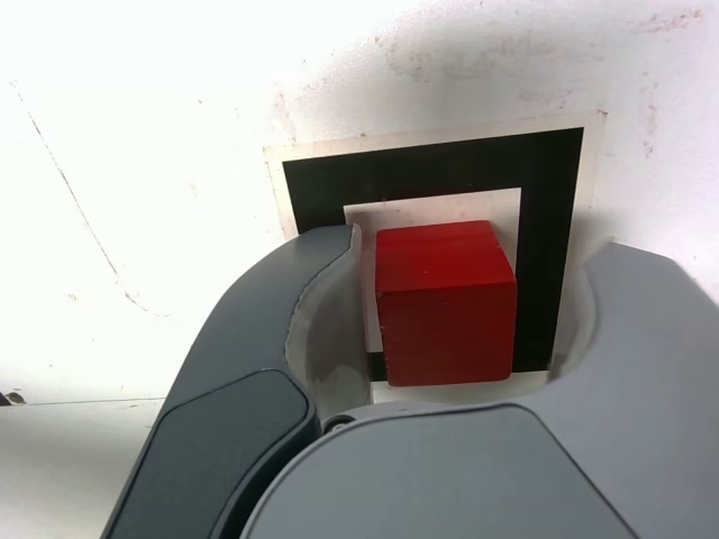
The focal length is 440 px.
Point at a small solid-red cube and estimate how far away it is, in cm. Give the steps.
Location: (445, 285)
Edges: (378, 309), (516, 298)
Size in the image = √((516 - 378)² + (309 - 298)²) = 138 px
True size ≈ 4.0 cm
Distance = focal length × true size / size in the image = 440 × 4.0 / 138 = 12.8 cm
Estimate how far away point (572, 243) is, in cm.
15.9
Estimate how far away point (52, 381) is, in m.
0.212
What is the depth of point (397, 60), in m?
0.129
